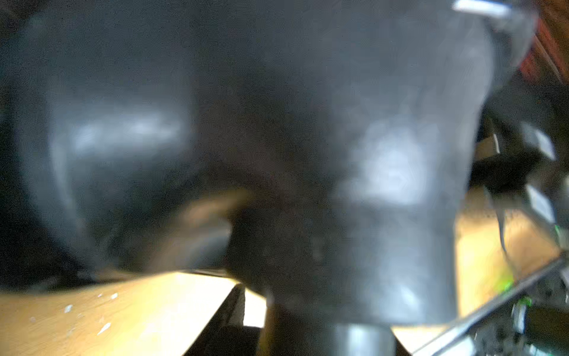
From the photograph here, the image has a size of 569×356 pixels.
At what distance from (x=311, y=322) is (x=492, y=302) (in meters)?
0.431

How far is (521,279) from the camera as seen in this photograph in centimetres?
32.0

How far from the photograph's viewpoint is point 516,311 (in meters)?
0.300

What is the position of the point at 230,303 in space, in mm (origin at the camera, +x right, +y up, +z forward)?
(-23, -48, 82)

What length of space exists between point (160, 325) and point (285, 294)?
0.278m

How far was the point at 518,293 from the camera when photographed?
1.005 feet

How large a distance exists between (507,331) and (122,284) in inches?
21.12

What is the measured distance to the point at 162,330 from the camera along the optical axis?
0.770ft

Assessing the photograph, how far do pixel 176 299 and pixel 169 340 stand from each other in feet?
0.134

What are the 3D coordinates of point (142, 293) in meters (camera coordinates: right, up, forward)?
(-0.174, -0.130, 0.239)

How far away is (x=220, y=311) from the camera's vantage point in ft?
0.254

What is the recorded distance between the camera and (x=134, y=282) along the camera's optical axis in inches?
9.36

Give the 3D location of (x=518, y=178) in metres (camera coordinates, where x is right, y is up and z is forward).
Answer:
(0.137, 0.000, 0.117)

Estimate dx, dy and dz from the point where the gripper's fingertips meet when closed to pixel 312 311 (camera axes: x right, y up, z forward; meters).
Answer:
(0.005, 0.023, -0.051)

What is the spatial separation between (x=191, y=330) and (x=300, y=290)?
273 mm

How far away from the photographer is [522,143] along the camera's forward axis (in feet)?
0.388

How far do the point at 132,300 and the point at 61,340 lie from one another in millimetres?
73

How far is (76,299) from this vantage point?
0.227m

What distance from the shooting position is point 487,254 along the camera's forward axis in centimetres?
33.1
